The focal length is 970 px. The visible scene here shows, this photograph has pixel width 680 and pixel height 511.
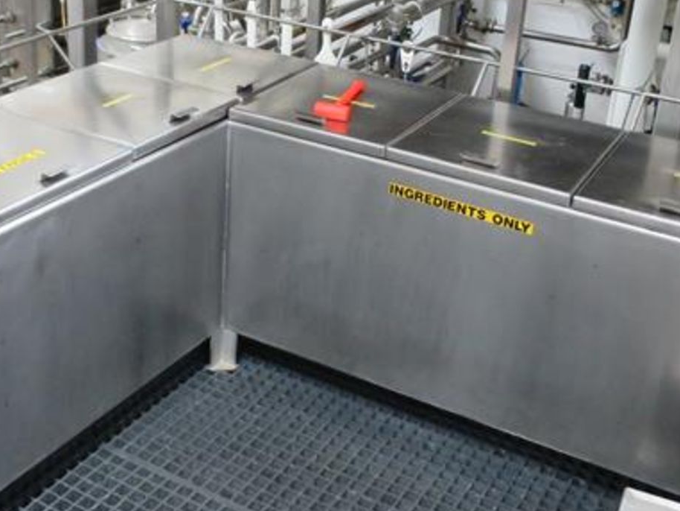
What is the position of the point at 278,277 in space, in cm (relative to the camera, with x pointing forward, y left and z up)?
(277, 18, -6)

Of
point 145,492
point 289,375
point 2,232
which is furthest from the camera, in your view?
point 289,375

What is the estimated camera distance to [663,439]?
2404 mm

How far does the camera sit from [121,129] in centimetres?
247

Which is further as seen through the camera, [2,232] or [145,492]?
[145,492]

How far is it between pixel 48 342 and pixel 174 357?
21.8 inches

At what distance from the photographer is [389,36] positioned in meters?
5.23

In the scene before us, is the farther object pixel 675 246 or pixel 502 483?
pixel 502 483

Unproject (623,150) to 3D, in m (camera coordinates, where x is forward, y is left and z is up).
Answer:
(2.60, -0.74, 0.28)

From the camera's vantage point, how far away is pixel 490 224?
2.42m

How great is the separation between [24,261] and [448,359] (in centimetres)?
113

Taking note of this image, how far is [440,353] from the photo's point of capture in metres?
2.61

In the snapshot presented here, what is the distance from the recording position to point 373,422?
2.84m

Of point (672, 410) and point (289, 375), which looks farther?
point (289, 375)

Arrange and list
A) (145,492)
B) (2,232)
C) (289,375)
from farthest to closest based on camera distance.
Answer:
(289,375) → (145,492) → (2,232)

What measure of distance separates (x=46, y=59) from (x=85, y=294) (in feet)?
13.5

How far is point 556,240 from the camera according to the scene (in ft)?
7.71

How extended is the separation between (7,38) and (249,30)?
1335 mm

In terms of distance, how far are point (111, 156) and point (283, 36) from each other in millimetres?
2686

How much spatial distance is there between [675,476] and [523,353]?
1.45ft

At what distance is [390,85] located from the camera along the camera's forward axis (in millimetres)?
2977

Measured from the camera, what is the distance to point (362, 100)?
283 cm

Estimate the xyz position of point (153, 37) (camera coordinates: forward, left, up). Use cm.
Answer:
(550, 109, 127)
